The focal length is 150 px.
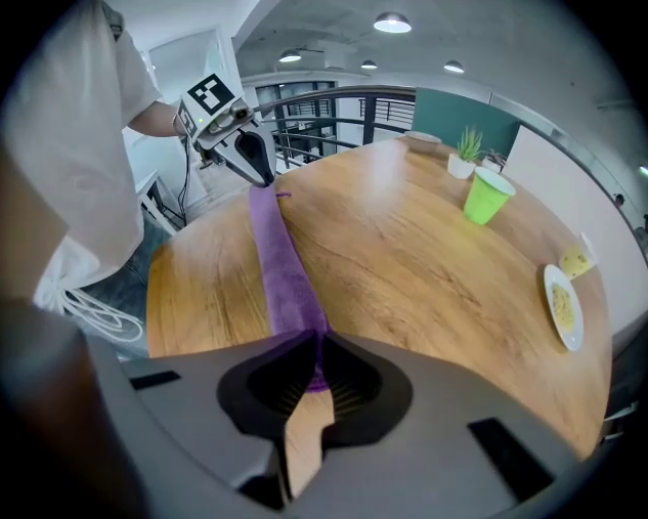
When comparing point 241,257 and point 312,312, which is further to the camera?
point 241,257

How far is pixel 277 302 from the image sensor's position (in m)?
0.144

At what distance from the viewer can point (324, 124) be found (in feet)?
11.595

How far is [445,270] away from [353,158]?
13.71 inches

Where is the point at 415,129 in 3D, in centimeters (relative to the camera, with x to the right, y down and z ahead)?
(42.7, -60.4, 52.4)

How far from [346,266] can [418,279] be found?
8.3 centimetres

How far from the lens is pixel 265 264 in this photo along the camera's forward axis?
17.2cm

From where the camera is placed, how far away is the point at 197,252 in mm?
213

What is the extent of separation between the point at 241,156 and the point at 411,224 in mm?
279

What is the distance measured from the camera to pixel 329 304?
0.152 meters

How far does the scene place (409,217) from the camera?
8.38 inches

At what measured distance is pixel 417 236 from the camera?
19.0cm

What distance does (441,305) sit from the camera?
136 millimetres

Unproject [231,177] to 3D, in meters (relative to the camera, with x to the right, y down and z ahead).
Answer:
(-1.709, -1.514, 2.399)

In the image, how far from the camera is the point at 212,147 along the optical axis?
168mm

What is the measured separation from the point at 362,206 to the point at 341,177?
107mm

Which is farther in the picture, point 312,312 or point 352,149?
point 352,149

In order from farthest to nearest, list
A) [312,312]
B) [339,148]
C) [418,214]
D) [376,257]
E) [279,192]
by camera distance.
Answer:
1. [339,148]
2. [279,192]
3. [418,214]
4. [376,257]
5. [312,312]

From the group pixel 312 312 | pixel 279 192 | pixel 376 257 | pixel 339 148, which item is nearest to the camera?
pixel 312 312

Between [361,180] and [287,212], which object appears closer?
[287,212]

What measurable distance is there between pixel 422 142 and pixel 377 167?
7.78 inches

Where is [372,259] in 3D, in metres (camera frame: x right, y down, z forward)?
(0.057, 0.000, 0.177)

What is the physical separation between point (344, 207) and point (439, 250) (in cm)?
15.2
